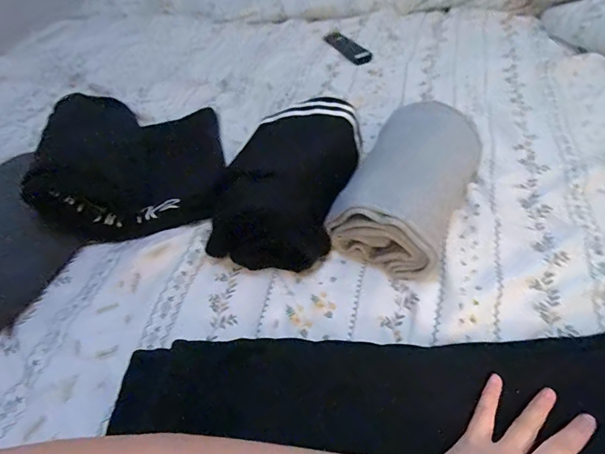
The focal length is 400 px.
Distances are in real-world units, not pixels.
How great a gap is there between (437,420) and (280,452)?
0.466 feet

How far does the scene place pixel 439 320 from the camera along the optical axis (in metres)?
0.407

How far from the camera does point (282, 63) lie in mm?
870

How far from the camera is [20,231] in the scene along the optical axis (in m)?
0.490

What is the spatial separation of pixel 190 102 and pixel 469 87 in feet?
1.754

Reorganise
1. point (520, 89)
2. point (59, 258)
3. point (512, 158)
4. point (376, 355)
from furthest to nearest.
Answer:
point (520, 89) > point (512, 158) > point (59, 258) > point (376, 355)

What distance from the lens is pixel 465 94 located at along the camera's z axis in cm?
71.7

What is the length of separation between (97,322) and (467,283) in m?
0.405

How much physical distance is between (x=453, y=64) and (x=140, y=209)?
0.656m

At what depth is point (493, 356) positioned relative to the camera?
370 millimetres

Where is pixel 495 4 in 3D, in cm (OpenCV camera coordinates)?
(46.8, -53.9, 96.5)

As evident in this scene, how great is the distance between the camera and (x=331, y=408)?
1.076ft

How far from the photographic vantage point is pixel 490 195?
0.523 meters

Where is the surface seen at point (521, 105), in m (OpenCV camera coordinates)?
(0.376, -0.208, 0.682)

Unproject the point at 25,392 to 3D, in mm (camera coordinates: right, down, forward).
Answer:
(-264, 158, 380)

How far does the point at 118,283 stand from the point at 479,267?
0.418 meters

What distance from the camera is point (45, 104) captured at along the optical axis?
2.632 feet

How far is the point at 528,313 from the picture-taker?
407 mm

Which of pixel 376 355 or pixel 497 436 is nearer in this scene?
pixel 497 436

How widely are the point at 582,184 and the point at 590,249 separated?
0.124 m

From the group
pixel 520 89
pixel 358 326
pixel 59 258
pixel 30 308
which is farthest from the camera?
pixel 520 89

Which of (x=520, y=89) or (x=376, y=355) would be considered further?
(x=520, y=89)

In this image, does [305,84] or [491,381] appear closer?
[491,381]
